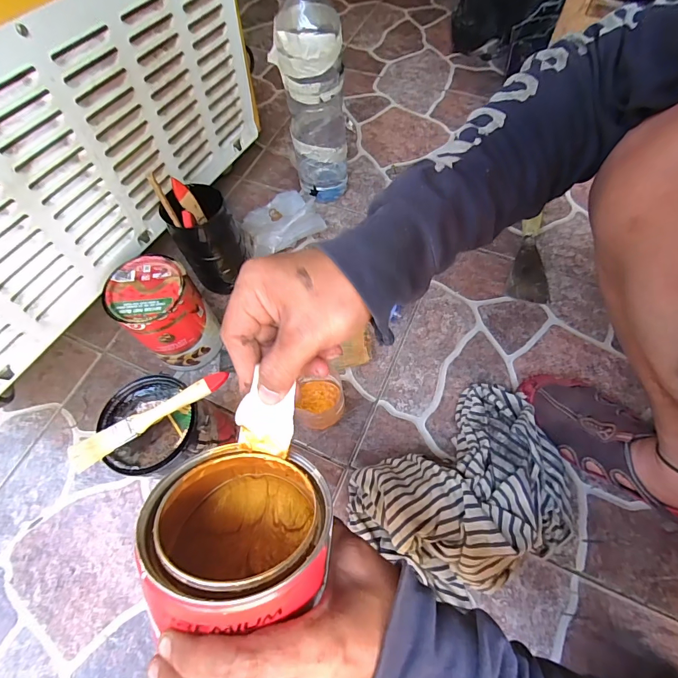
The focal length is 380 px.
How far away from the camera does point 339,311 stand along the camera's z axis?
8.16 inches

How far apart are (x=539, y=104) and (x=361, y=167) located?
1.701ft

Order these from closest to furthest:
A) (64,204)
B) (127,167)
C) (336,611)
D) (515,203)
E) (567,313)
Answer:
1. (336,611)
2. (515,203)
3. (64,204)
4. (127,167)
5. (567,313)

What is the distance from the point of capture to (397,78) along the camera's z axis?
870mm

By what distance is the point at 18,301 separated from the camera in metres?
0.410

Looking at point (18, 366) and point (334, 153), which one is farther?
point (334, 153)

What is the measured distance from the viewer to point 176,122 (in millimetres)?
503

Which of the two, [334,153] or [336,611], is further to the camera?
[334,153]

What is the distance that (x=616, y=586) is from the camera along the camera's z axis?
41.2cm

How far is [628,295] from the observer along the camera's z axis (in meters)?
0.260

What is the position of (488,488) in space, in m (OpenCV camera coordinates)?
(0.154, 0.154, 0.390)

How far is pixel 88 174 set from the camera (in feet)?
1.394

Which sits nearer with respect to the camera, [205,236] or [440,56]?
[205,236]

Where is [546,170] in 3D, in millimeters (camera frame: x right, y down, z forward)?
(140, -114, 255)

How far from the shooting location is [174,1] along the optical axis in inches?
17.21

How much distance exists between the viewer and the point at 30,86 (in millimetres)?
345

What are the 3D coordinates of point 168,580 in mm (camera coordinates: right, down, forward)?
(-81, 115, 180)

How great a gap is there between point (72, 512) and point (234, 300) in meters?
0.449

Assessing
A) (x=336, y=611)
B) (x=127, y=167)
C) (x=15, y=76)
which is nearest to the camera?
(x=336, y=611)

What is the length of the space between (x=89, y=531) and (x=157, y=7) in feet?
2.041

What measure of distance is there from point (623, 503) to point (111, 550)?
0.616 meters

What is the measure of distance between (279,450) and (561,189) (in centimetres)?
27.6

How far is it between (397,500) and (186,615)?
25.1 cm
